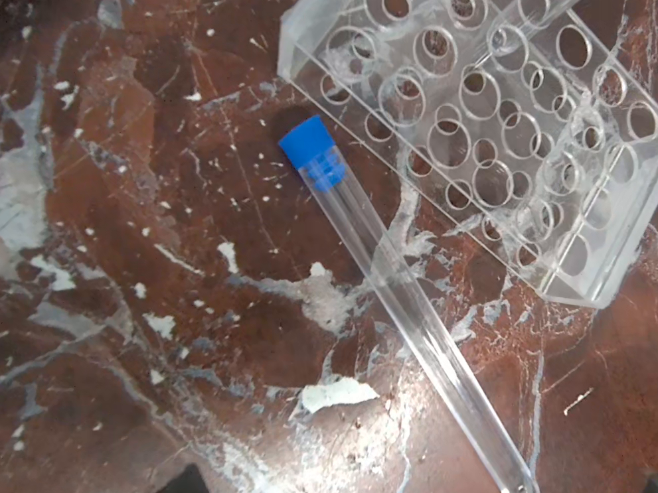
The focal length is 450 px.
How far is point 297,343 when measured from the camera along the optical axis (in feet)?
0.528

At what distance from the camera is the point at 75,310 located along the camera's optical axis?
0.152 metres

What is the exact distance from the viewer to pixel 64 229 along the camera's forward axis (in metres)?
0.152

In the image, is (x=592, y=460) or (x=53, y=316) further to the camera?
(x=592, y=460)

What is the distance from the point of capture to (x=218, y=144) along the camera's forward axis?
15.8cm

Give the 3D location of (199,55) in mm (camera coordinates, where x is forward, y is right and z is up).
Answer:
(158, -40, 58)

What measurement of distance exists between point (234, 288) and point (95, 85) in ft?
0.233

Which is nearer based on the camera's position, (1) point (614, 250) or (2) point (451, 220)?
(1) point (614, 250)

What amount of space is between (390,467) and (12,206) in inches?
5.64

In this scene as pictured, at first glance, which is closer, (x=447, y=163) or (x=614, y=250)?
(x=614, y=250)

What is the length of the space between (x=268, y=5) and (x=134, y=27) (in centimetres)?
4.2

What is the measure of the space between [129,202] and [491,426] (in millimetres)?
151

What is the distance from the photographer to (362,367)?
164mm

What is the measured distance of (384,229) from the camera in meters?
0.166

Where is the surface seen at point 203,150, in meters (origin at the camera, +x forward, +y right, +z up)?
(0.157, -0.039, 0.029)

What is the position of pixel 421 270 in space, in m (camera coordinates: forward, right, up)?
(0.168, 0.036, -0.008)

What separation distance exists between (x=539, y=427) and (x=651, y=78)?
16.0 cm

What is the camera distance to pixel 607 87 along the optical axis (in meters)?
0.181

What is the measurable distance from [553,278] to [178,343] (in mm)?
138

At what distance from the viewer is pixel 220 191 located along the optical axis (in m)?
0.158

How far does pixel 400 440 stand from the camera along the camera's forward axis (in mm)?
166
